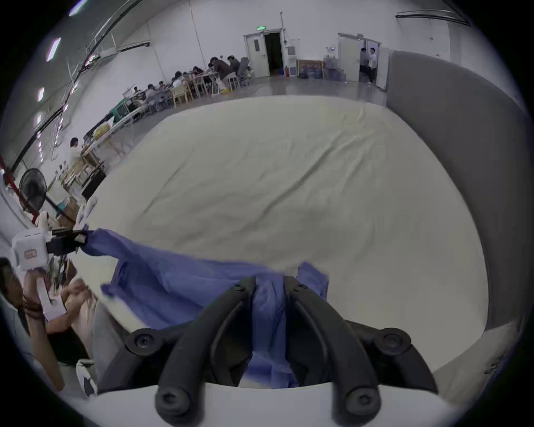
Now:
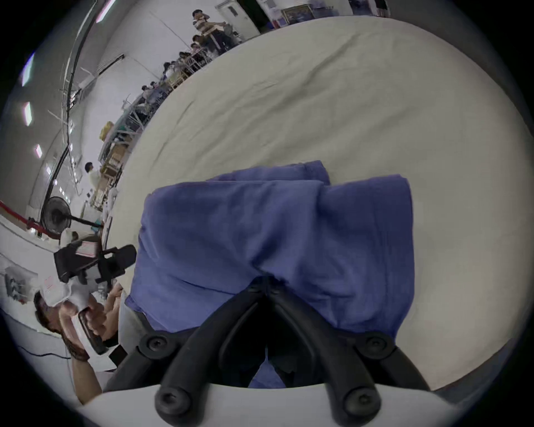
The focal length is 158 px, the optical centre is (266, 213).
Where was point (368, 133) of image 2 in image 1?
[280, 266]
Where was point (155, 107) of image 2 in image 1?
[151, 110]
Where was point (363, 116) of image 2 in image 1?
[283, 253]
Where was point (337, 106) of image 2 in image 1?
[274, 241]
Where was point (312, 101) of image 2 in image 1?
[262, 231]
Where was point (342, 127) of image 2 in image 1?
[269, 258]
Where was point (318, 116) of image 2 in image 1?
[261, 245]
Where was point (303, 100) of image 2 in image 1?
[258, 227]
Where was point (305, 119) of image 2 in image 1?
[254, 244]
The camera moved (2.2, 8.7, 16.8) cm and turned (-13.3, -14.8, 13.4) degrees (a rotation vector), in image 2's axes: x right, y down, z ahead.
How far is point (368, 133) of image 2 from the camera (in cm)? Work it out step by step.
In image 1: (280, 266)
Lens distortion: too large to triangulate
Depth by eye ≈ 11.2 cm
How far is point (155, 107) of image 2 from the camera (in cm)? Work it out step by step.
In image 1: (151, 110)
Lens distortion: too large to triangulate
Depth by eye ≈ 441.6 cm
